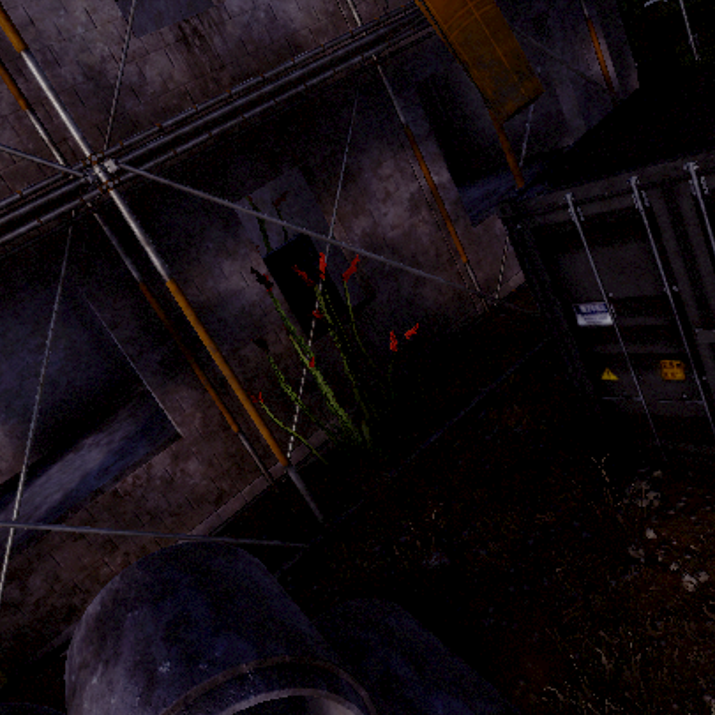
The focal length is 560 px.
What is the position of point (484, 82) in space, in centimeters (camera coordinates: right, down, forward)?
(93, -205, 419)

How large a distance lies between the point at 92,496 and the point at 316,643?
15.6ft

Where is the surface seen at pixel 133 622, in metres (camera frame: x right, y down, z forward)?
(-1.04, 1.22, 2.59)

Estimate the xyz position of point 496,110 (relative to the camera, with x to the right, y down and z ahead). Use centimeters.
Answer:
(104, -188, 427)

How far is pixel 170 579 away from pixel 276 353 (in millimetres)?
4428

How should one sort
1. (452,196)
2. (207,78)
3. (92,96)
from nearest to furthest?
(92,96), (207,78), (452,196)

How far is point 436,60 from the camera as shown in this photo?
25.7ft

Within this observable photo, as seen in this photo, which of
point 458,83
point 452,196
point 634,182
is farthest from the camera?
point 458,83

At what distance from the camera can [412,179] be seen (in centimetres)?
783

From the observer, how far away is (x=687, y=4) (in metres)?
5.32

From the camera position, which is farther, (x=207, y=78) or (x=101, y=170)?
(x=207, y=78)

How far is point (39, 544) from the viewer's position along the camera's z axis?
5.96 m

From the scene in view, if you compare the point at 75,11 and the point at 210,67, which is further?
the point at 210,67

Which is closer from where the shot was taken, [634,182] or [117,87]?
[634,182]

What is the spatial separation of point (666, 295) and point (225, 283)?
458cm

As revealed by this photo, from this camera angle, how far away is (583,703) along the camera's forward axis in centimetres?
350

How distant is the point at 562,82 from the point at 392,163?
3.75 m

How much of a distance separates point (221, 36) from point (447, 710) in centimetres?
677

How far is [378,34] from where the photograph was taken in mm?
5409

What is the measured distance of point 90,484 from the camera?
32.1ft

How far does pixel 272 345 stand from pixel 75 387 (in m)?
8.38

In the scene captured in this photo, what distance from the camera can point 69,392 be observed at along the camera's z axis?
13.1m

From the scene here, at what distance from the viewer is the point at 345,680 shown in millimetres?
2429
